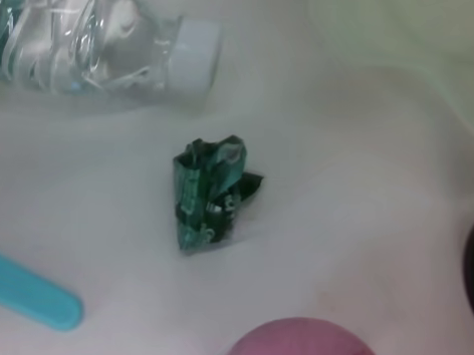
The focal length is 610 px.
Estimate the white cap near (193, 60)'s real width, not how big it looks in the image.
Something like 2.0 centimeters.
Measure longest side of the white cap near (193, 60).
I'd put the white cap near (193, 60) at 3.3 centimeters.
